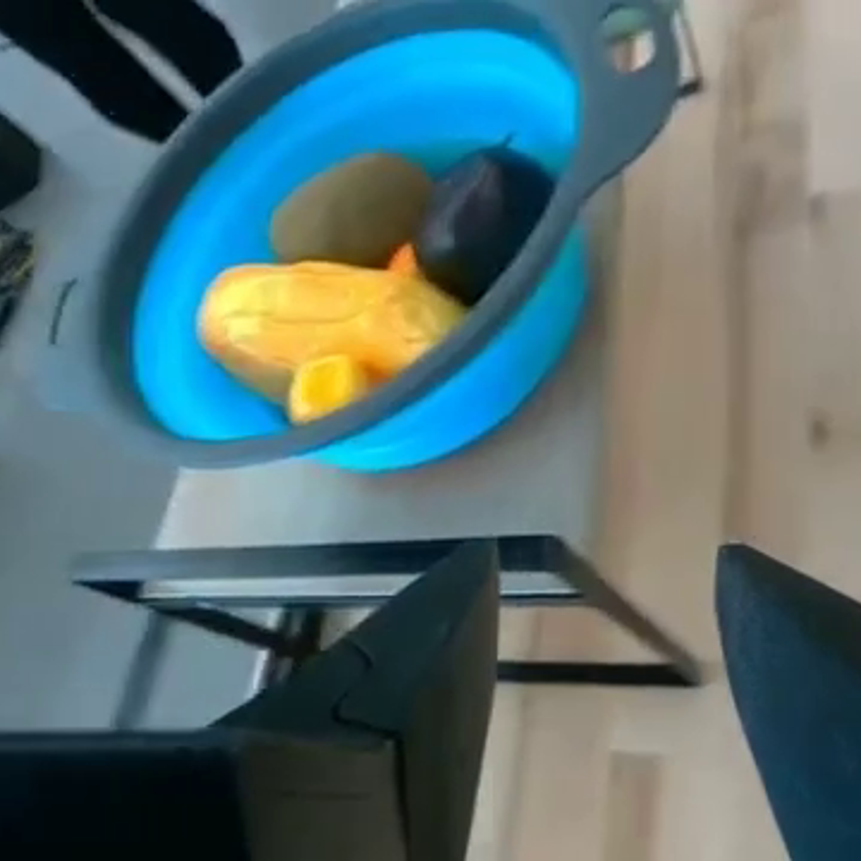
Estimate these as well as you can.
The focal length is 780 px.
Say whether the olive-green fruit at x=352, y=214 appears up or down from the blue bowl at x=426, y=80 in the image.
Down
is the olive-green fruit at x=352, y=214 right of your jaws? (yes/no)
No
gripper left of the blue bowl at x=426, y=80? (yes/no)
No
